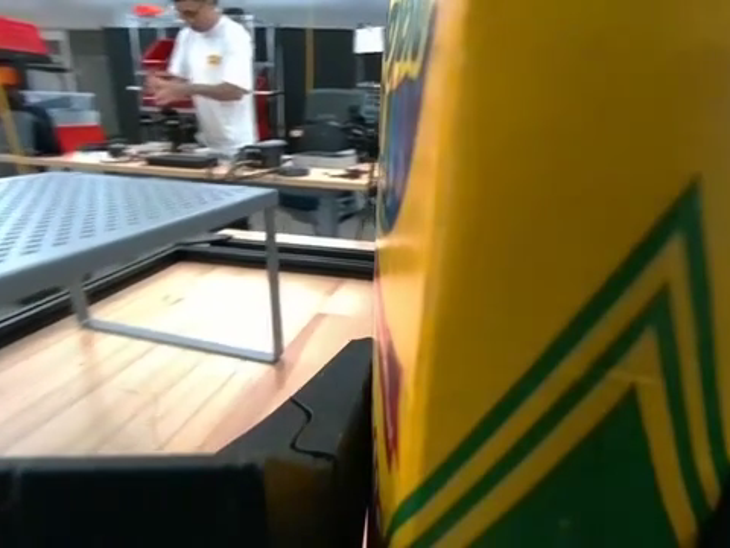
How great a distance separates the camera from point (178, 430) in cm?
36.0

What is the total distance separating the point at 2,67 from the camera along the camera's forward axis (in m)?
2.317

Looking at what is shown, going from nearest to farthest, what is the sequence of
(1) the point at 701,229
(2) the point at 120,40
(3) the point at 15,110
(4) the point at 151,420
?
(1) the point at 701,229 < (4) the point at 151,420 < (3) the point at 15,110 < (2) the point at 120,40

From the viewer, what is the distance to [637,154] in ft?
0.141

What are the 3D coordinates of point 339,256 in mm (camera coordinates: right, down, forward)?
(-35, -25, 714)

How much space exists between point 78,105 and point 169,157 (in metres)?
0.621

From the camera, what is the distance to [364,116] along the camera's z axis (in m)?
2.450

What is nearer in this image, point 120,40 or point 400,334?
point 400,334

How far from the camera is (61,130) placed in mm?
2319

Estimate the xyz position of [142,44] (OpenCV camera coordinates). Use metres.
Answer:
(-2.047, -2.110, 4.633)

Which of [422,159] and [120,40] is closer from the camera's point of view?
[422,159]

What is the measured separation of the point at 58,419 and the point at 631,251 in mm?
428

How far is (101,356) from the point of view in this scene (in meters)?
0.464

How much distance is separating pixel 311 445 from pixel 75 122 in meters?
2.815

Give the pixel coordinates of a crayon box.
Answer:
[568, 261]

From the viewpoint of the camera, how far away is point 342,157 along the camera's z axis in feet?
7.443

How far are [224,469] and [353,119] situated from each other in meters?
2.513

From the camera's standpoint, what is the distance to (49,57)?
252.9 cm
